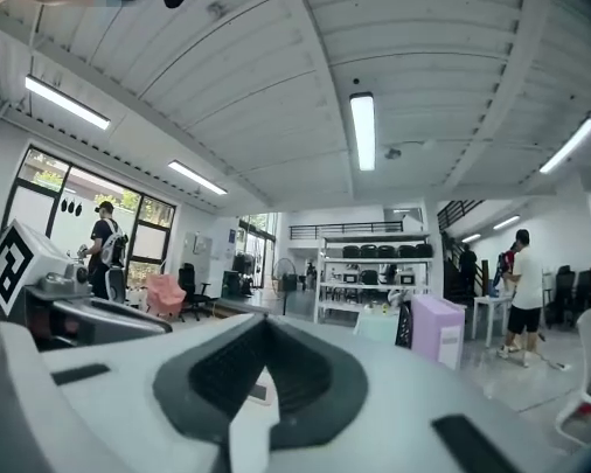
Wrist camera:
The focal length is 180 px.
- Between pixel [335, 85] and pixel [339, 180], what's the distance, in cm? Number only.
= 190
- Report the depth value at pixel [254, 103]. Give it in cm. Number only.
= 160
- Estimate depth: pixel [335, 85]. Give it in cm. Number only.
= 141
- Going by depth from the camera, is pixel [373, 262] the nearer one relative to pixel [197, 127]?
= No
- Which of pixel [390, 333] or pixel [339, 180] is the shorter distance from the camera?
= pixel [390, 333]
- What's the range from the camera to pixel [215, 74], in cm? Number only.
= 120
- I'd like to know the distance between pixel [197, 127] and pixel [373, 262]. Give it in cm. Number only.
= 332
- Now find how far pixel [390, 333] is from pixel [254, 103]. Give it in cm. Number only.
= 302
